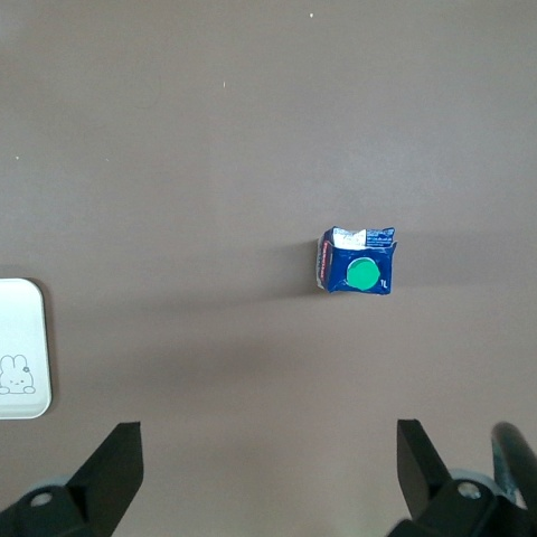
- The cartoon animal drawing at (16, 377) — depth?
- 0.664 meters
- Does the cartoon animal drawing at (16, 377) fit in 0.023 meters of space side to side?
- No
